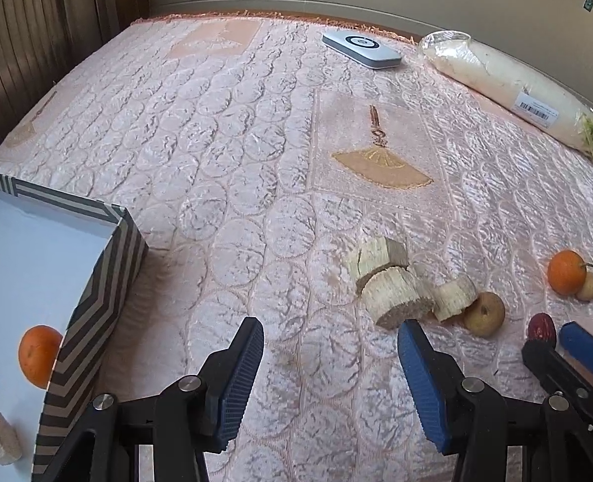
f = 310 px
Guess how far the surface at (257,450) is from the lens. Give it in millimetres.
113
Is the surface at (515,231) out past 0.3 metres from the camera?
no
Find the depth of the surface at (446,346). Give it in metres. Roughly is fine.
0.14
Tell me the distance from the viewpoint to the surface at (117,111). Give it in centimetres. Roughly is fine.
24
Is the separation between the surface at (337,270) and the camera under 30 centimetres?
yes
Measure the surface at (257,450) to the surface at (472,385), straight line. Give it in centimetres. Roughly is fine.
10
